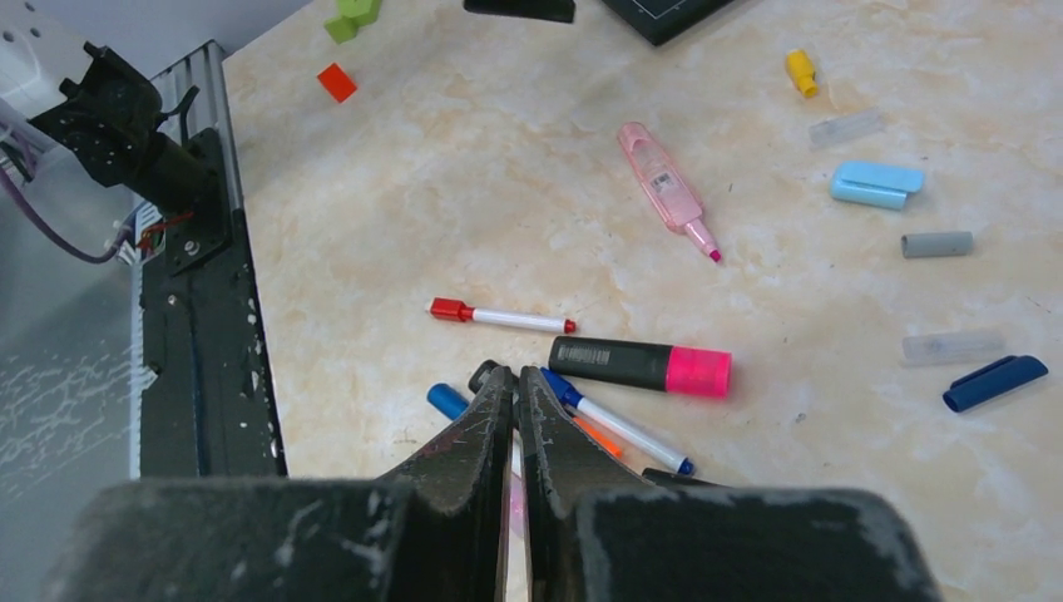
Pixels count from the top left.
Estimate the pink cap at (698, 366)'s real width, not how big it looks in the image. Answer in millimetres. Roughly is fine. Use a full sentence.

A gripper closing on the pink cap at (698, 366) needs an opening of about 32 millimeters.

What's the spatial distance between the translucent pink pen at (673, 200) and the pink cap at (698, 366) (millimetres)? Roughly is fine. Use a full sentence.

Measured point to point, the translucent pink pen at (673, 200) and the pink cap at (698, 366) are 119 millimeters apart.

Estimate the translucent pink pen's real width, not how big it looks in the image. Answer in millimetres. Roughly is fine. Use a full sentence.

A grasp on the translucent pink pen requires a jaw opening of about 26 millimeters.

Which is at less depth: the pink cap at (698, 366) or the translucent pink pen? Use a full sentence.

Of the two, the pink cap at (698, 366) and the translucent pink pen, the one nearest the camera is the pink cap.

